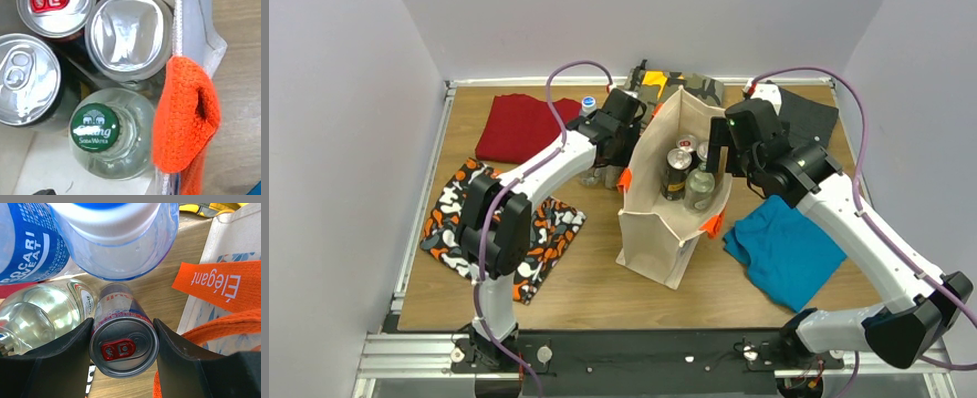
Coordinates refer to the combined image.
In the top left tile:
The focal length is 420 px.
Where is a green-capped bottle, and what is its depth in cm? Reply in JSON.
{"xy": [99, 131], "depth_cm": 22.6}
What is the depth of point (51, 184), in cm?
39.4
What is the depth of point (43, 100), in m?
0.25
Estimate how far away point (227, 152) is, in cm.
39.5
